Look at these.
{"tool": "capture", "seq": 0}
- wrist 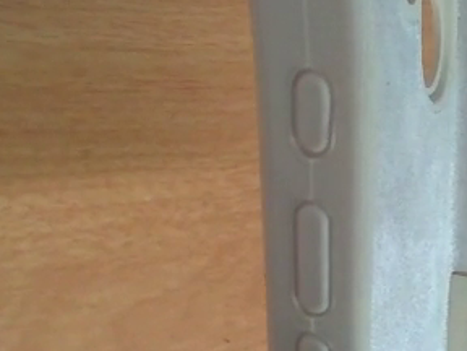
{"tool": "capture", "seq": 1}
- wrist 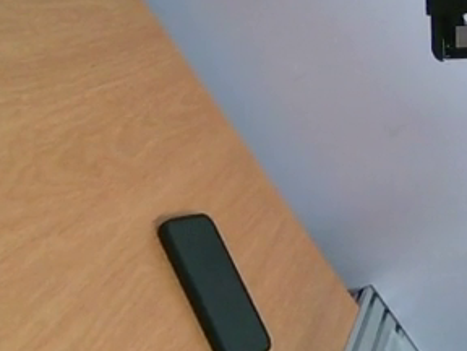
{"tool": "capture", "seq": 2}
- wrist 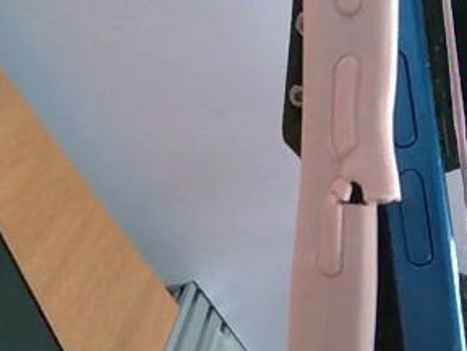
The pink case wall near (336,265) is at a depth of 7 cm.
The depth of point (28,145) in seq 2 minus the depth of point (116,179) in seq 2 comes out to -11 cm.
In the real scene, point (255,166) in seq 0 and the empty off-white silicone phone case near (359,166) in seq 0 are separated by 21 cm, point to point.
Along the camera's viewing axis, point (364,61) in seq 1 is 75 cm out.
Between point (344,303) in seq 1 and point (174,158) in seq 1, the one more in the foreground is point (174,158) in seq 1.
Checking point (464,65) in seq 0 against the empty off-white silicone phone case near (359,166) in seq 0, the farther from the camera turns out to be point (464,65) in seq 0.
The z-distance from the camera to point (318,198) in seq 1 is 83 cm.
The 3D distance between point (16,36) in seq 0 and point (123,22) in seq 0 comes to 4 cm.
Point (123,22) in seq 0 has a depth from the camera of 24 cm.
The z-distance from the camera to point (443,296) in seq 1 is 83 cm.
